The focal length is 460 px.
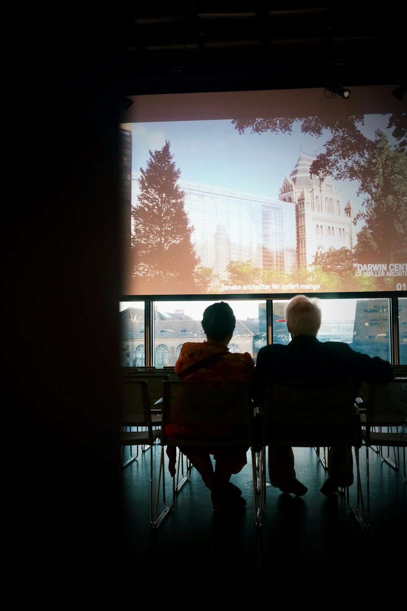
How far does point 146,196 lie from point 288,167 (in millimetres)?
2094

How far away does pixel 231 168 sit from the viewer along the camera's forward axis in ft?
21.9

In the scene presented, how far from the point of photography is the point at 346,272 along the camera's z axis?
21.2 feet

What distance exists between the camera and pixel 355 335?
6.82m

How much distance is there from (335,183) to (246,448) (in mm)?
4688

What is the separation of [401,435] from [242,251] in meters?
4.01

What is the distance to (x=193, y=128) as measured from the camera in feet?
22.0

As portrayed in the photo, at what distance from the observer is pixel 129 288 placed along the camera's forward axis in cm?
674

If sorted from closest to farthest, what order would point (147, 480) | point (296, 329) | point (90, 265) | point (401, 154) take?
point (90, 265)
point (296, 329)
point (147, 480)
point (401, 154)

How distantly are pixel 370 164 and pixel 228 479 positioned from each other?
5076 millimetres

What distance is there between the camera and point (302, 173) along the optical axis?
659 cm

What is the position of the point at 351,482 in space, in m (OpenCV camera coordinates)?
(1.02, 1.21, 3.16)

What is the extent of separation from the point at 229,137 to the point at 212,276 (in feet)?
6.76

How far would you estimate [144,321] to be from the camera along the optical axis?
712cm

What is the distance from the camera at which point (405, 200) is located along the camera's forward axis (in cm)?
639

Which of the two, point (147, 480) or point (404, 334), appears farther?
point (404, 334)

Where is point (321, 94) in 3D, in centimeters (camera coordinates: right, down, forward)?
(168, -301, 653)

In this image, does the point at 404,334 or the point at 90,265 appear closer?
the point at 90,265

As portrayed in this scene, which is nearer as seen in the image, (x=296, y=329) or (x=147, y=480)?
(x=296, y=329)

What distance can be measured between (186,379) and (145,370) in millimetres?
1711

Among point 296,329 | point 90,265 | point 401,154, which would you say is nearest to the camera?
point 90,265

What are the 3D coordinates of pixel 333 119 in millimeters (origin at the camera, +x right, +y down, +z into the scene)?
(1858, -2661, 6551)

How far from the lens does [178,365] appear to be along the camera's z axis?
10.1ft
